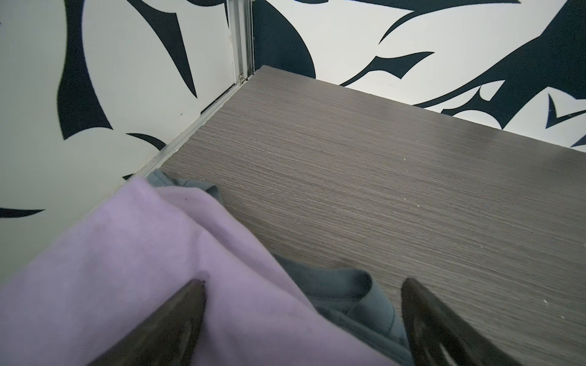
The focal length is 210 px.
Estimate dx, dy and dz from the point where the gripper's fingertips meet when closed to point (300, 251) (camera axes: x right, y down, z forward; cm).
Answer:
(0.1, 1.2, 8.7)

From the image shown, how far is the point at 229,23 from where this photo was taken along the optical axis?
1.261 feet

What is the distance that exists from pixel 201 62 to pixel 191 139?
6.53 inches

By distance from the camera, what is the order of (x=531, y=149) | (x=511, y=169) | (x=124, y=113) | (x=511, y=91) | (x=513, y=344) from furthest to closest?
(x=511, y=91) > (x=531, y=149) > (x=511, y=169) > (x=124, y=113) > (x=513, y=344)

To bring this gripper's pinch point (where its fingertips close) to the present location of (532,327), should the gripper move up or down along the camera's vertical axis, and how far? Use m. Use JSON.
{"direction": "down", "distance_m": 0.064}

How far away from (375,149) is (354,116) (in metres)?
0.08

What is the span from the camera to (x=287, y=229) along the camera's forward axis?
0.19 metres

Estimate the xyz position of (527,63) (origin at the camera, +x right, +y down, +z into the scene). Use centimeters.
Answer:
(37.3, -17.3, 33.6)

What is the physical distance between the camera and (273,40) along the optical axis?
41.4cm

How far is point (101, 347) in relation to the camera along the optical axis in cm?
8.7

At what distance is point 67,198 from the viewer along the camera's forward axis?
21.0cm

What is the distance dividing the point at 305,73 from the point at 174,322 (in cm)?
44.6

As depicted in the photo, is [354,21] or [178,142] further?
[354,21]

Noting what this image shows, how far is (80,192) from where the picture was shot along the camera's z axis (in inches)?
8.67

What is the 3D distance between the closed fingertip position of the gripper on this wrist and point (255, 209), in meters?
0.12

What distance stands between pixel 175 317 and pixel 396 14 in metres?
0.45

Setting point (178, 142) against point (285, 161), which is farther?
point (178, 142)

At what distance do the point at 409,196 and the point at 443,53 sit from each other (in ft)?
0.92

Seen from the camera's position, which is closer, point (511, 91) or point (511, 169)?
point (511, 169)

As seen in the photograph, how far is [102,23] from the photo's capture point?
0.20 m

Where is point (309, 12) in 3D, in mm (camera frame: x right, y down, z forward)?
(15, -275, 370)

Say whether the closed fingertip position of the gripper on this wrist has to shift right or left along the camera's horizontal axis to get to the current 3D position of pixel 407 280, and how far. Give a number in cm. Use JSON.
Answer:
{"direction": "right", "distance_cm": 4.9}

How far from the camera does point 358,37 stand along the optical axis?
0.37 metres

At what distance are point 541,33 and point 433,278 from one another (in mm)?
403

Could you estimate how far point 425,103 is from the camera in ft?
1.36

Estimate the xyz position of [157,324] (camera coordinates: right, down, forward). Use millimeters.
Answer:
(-47, 45, 67)

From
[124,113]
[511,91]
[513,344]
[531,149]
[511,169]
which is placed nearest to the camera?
[513,344]
